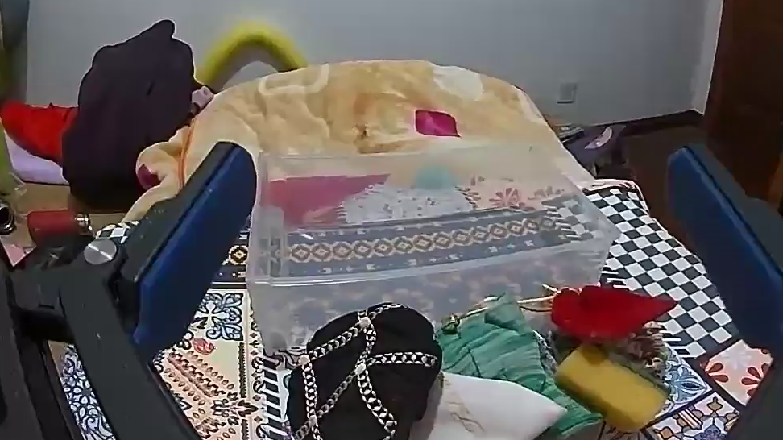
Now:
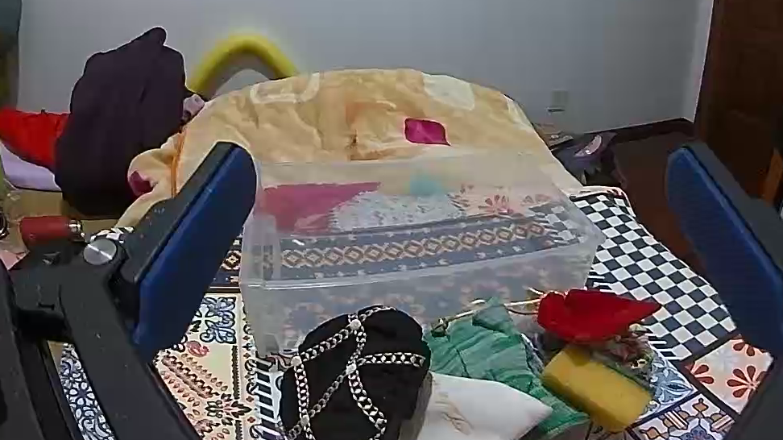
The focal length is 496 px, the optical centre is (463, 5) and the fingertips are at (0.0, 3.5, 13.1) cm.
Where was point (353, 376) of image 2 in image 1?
[362, 376]
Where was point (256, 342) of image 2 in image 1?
[263, 340]
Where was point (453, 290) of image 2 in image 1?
[463, 286]
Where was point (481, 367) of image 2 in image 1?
[493, 366]
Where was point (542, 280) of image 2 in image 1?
[554, 276]
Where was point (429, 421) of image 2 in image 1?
[440, 422]
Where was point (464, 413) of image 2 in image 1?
[475, 413]
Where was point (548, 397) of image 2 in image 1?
[562, 397]
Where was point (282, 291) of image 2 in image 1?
[290, 287]
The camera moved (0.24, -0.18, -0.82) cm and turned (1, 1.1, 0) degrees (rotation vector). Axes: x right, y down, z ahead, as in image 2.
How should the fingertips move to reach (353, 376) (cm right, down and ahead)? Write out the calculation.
Same point in image 1: (362, 376)
Lens distortion: too large to triangulate
Depth by eye ≈ 19.4 cm
Right of the camera ≈ -5.5 cm
Down from the camera ≈ 18.7 cm
From the fingertips = (right, down, depth) − fingertips = (-5.5, 18.7, 19.4) − (0.0, 3.5, 13.1) = (-5.5, 15.2, 6.3) cm
Between the fingers? no
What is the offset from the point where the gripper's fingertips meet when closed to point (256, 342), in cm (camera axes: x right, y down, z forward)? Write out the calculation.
Same point in image 1: (263, 340)
Lens distortion: too large to triangulate
Depth by eye ≈ 25.3 cm
Right of the camera ≈ -13.8 cm
Down from the camera ≈ 22.5 cm
From the fingertips = (right, down, depth) − fingertips = (-13.8, 22.5, 25.3) − (0.0, 3.5, 13.1) = (-13.8, 19.0, 12.2) cm
Between the fingers? no
